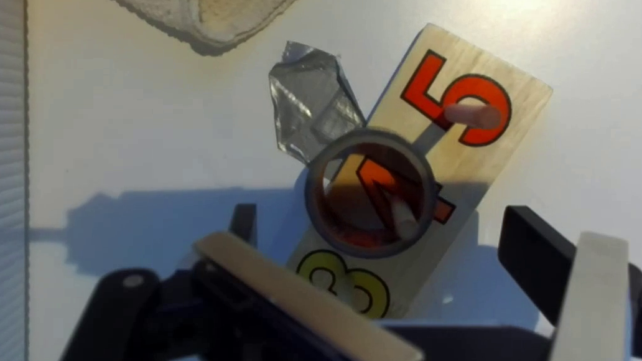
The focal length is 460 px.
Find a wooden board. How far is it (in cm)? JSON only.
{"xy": [451, 73], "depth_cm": 18.0}
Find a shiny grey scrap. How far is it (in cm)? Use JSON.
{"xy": [315, 107], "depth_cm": 19.6}
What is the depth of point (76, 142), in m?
0.217
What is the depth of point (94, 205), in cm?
21.9
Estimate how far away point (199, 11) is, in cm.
19.8
